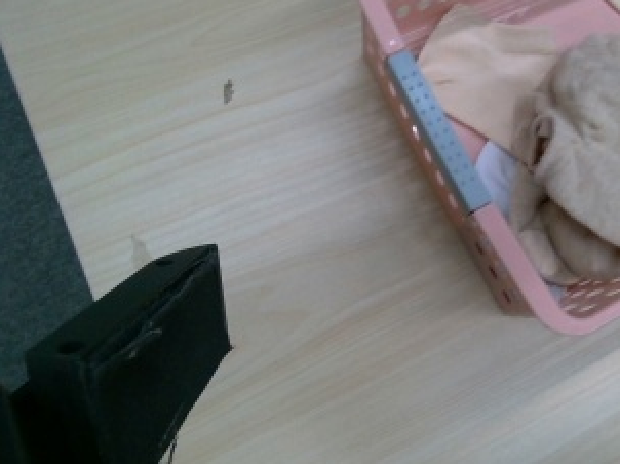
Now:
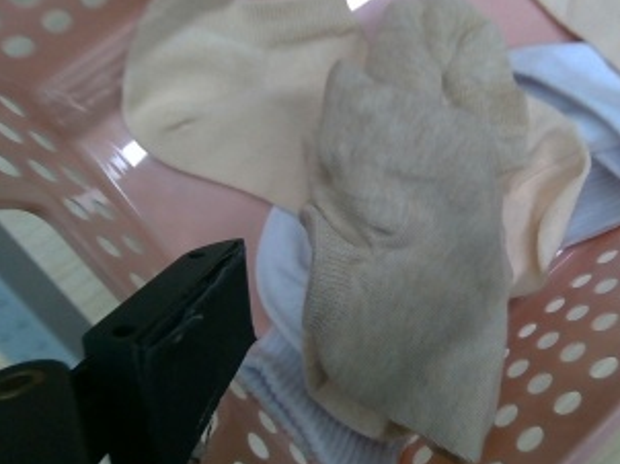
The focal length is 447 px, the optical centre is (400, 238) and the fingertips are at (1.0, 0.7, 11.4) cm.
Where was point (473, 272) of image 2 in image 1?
out of view
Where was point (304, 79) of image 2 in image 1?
[519, 72]
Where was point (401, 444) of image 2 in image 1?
[567, 283]
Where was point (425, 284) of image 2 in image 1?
[610, 163]
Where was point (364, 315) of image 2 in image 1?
[576, 168]
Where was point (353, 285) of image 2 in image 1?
[571, 152]
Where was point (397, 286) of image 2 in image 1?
[595, 160]
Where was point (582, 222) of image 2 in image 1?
out of view
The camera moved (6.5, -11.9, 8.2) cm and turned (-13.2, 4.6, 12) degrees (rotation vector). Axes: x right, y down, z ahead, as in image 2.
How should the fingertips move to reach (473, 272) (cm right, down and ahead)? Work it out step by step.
Match in image 1: out of view, so can't triangulate
Depth by eye ≈ 13.2 cm
Right of the camera = (x - centre x) × depth / focal length = (473 - 400) × 13.2 / 447 = 2.2 cm
Down from the camera = (y - centre y) × depth / focal length = (272 - 238) × 13.2 / 447 = 1.0 cm
From the fingertips = (right, down, depth) - fingertips = (2.2, 1.0, 13.2) - (1.0, 0.7, 11.4) = (1.2, 0.3, 1.8) cm
Between the fingers? no
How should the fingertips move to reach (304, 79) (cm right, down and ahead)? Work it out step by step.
Match in image 1: (519, 72)
Lens distortion: small
Corrected for the turn = (519, 72) rotated by (13.2, -4.6, -12) degrees = (442, -75)
Parallax in y = -75 - 79 = -154 px
Pixels from centre = -75 - 238 = -313 px
Depth = (focal length × move down - pixels from centre × move ahead) / parallax = (447 × (-11.9) - (-313) × 8.2) / (-154) = (-5319.3 - (-2566.6)) / (-154) = -2752.7 / (-154) = 17.9 cm
Right of the camera = (x - centre x) × depth / focal length = (304 - 400) × 17.9 / 447 = -3.8 cm
Down from the camera = (y - centre y) × depth / focal length = (79 - 238) × 17.9 / 447 = -6.4 cm
From the fingertips = (right, down, depth) - fingertips = (-3.8, -6.4, 17.9) - (1.0, 0.7, 11.4) = (-4.8, -7.1, 6.5) cm
Between the fingers? no
